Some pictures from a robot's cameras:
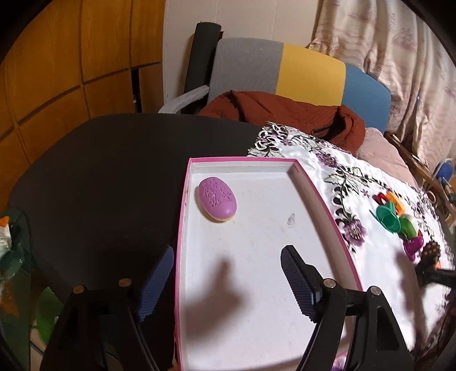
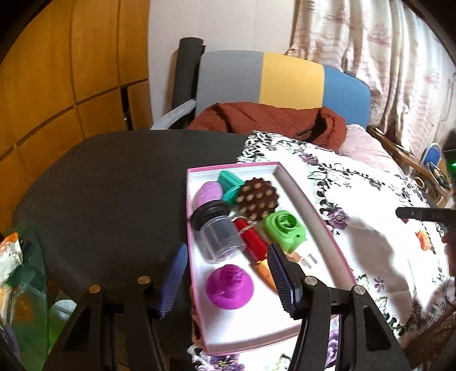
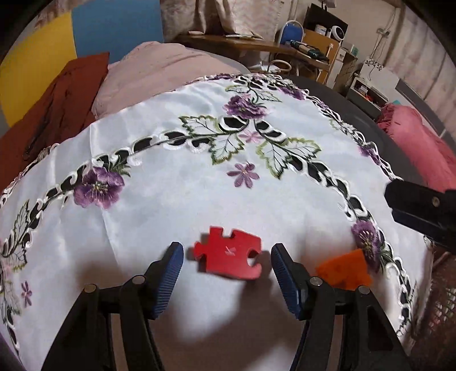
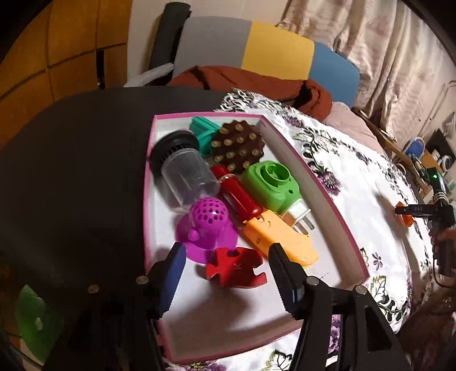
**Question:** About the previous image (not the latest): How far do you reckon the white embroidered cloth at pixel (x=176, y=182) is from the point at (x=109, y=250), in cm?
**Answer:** 8.4 centimetres

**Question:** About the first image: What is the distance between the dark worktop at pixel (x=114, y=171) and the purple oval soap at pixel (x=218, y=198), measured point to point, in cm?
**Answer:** 22.9 centimetres

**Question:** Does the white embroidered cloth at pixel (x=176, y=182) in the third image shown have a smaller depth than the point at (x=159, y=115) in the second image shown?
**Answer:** Yes

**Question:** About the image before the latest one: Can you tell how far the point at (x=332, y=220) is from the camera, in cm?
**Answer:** 14.9 centimetres

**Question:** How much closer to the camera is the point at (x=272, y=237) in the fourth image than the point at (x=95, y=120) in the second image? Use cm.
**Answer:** 56.6 centimetres

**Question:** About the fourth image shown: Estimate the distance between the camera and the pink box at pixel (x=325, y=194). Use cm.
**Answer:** 18.5 centimetres

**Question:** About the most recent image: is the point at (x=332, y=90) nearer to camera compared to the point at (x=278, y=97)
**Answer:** No

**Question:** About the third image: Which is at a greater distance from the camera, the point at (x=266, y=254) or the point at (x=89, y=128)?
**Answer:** The point at (x=89, y=128)

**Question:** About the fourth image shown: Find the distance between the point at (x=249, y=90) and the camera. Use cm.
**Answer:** 60.6 centimetres

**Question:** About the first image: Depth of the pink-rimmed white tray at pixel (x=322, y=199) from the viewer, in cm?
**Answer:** 22.7 centimetres

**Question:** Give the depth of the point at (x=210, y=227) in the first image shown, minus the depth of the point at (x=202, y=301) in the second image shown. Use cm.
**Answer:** 4.3 centimetres

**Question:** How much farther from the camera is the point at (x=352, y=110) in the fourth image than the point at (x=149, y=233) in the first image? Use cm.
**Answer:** 78.5 centimetres

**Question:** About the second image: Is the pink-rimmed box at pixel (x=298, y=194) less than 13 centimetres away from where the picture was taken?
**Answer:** No

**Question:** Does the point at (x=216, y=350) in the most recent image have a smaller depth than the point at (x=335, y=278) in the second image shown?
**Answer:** Yes

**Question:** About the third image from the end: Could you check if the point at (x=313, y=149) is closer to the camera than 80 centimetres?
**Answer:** Yes

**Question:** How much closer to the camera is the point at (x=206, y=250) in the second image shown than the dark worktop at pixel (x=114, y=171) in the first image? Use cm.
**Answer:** 6.0 centimetres

